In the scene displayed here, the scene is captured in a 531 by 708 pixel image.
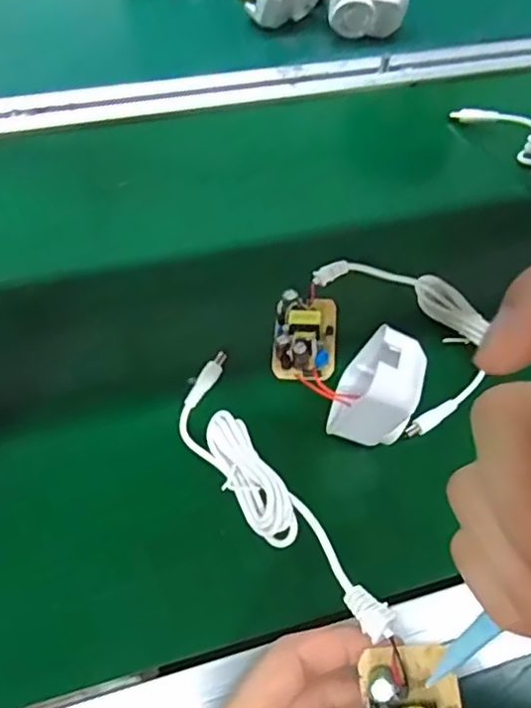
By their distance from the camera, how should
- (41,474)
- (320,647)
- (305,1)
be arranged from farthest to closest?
(305,1)
(41,474)
(320,647)

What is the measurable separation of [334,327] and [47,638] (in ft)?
0.966

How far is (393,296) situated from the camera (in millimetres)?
410

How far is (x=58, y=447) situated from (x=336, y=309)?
251mm

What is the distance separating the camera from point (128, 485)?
0.510 metres

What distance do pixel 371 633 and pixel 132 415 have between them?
13.21 inches

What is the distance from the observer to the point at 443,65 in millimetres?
572

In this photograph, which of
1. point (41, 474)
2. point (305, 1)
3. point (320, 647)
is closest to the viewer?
point (320, 647)

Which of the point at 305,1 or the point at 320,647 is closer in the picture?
the point at 320,647

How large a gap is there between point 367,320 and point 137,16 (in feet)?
1.494

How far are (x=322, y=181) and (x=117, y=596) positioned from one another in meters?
0.753

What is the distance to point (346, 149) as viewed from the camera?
3.258 ft

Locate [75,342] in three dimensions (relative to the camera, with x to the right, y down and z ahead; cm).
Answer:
(-16.2, -0.9, 53.2)

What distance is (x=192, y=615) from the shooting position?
489 mm

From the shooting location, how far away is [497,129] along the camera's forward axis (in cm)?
52.4

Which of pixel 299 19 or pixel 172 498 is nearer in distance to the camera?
pixel 172 498

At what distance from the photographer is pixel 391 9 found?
1.855ft

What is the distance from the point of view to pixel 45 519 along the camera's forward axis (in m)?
0.463

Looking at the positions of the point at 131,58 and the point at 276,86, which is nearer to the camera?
the point at 276,86

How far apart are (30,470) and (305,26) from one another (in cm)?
47.3

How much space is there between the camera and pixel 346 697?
0.804 feet

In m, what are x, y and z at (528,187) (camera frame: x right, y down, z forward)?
(0.223, -0.140, 0.531)

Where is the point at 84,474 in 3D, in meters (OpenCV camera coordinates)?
(-0.146, 0.097, 0.495)
